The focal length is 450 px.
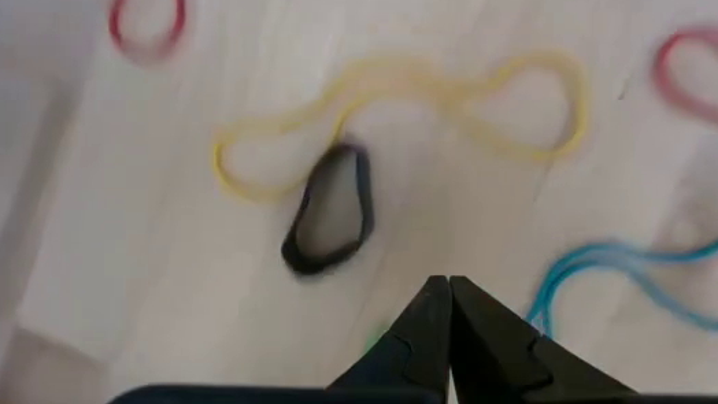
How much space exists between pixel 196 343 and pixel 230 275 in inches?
1.32

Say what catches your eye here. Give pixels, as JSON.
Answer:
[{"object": "black band", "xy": [328, 226]}]

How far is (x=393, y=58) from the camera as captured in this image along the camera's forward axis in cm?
17.2

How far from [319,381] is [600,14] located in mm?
182

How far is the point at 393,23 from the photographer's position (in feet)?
0.561

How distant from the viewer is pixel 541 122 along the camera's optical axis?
0.543 ft

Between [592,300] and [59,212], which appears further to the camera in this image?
[59,212]

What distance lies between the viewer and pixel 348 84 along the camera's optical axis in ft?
0.574

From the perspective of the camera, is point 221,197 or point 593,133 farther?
point 221,197

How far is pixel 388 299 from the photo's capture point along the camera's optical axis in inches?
7.03

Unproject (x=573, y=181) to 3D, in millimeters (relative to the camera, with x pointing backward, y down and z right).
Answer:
(-165, -8, 83)

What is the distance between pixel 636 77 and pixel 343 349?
0.156m

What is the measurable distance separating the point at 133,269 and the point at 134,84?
76 millimetres

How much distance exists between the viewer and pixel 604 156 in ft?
0.535

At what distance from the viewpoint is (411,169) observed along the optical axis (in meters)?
0.174

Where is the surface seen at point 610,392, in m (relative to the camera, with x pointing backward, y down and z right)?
(-0.052, 0.024, 0.031)

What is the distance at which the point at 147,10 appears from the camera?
0.604 feet
